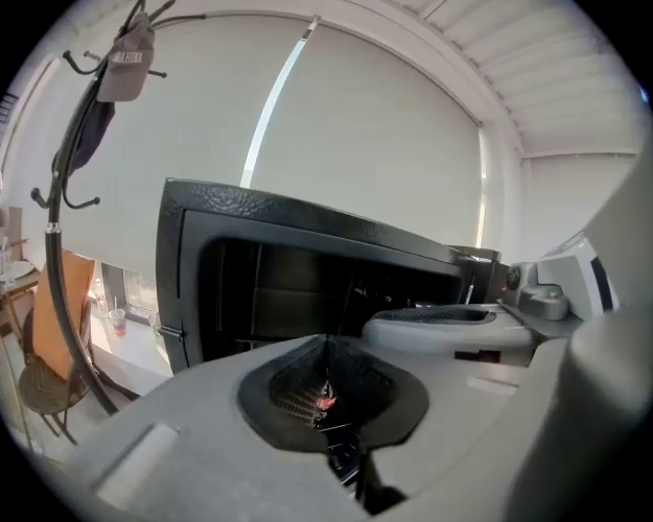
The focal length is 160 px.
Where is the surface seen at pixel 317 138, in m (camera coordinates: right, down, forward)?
(-0.043, -0.561, 0.613)

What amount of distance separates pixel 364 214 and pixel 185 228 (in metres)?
0.743

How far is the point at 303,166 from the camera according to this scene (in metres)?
0.623

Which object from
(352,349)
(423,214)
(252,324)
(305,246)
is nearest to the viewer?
(352,349)

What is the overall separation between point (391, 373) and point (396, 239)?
0.108 m

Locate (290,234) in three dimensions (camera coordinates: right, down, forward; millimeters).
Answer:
(-24, -18, 106)

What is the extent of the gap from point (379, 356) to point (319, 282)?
0.381m

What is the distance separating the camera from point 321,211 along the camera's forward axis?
109mm

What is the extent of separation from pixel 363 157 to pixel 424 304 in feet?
2.438

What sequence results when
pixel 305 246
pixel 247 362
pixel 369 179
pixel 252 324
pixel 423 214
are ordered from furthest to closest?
pixel 423 214
pixel 369 179
pixel 252 324
pixel 305 246
pixel 247 362

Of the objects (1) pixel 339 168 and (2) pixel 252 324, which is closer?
(2) pixel 252 324

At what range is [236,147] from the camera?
52.9 centimetres

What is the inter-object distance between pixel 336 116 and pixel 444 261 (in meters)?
0.848

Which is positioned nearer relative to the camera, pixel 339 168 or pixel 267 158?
pixel 267 158

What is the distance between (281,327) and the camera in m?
0.443

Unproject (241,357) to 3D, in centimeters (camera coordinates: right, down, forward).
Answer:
(-4.6, 5.2, 7.2)

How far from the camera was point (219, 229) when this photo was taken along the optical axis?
0.296ft

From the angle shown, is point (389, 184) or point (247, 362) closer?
point (247, 362)

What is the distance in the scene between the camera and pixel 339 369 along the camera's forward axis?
3.57 inches

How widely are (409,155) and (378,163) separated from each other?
0.812 ft

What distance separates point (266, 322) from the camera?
0.426 metres

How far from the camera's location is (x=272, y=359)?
2.86 inches

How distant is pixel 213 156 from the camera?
508 mm
